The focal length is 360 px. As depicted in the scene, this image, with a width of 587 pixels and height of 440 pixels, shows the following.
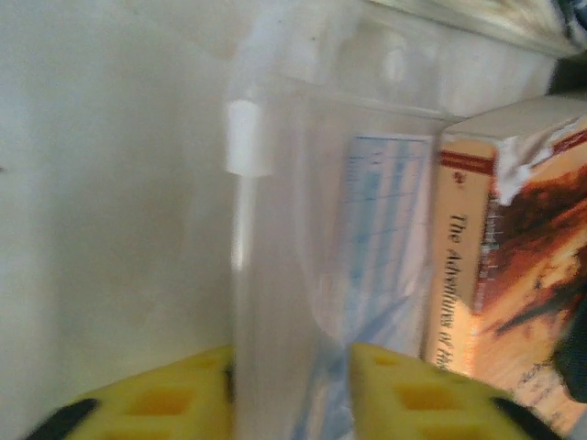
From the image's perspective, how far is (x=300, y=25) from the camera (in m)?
0.067

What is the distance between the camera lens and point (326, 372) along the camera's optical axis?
4.01 inches

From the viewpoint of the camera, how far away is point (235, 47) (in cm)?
6.3

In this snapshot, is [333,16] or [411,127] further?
[411,127]

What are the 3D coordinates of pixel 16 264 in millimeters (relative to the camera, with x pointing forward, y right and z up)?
(56, -43, -6)

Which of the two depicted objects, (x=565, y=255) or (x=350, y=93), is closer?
(x=350, y=93)

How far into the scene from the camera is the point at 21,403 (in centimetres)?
6.3

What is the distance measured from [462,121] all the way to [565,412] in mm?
171

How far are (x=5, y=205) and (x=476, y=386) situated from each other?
0.279 feet

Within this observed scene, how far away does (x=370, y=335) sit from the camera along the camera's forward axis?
0.359ft

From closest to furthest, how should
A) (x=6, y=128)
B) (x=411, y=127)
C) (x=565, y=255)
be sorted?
(x=6, y=128) < (x=411, y=127) < (x=565, y=255)

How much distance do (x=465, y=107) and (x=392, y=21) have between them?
36mm

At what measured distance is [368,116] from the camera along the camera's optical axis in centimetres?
8.2

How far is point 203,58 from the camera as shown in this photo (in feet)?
0.199

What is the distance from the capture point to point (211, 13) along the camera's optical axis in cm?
5.9

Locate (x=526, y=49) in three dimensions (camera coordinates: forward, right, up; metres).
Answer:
(0.106, 0.069, 0.052)

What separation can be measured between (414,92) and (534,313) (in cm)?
9.3
